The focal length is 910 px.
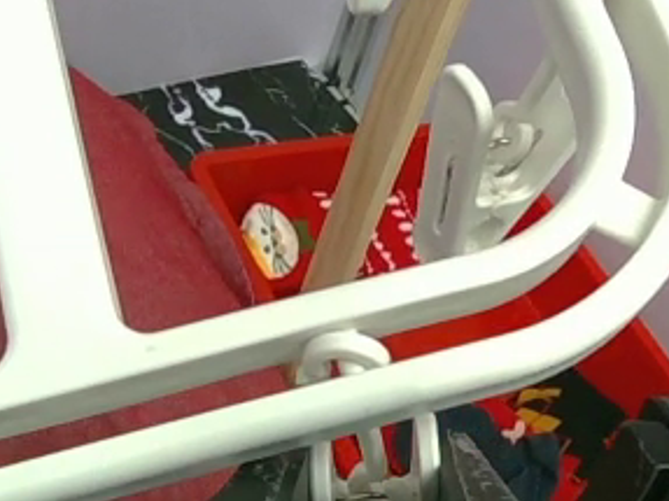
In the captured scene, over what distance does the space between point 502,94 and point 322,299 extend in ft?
2.411

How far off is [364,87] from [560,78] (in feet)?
2.745

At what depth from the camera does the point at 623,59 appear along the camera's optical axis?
13.6 cm

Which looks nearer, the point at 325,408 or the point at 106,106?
the point at 325,408

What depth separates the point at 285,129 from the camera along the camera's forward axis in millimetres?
868

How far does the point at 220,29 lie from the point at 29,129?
0.746 m

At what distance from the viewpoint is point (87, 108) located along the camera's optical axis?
2.065 feet

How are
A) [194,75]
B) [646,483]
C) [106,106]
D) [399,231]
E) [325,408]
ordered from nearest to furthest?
[325,408]
[646,483]
[106,106]
[399,231]
[194,75]

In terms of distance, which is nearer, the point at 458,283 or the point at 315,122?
the point at 458,283

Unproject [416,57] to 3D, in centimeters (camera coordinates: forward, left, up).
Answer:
(38.3, -3.4, 7.9)

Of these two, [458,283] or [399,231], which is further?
[399,231]

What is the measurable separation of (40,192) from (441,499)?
0.068m

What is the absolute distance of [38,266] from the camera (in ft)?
0.397

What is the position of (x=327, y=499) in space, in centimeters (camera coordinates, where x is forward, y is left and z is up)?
(12.4, 0.1, -3.5)

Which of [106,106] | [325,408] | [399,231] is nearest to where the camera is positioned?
[325,408]

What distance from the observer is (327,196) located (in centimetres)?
76.5

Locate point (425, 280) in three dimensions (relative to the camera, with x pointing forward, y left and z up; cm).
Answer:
(12.2, -1.2, -0.4)

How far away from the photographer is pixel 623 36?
0.467 feet

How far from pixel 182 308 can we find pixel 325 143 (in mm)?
274

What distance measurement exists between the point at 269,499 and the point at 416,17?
0.296m

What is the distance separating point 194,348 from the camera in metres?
0.116

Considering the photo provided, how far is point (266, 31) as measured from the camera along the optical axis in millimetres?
888

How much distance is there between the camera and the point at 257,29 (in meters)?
0.879
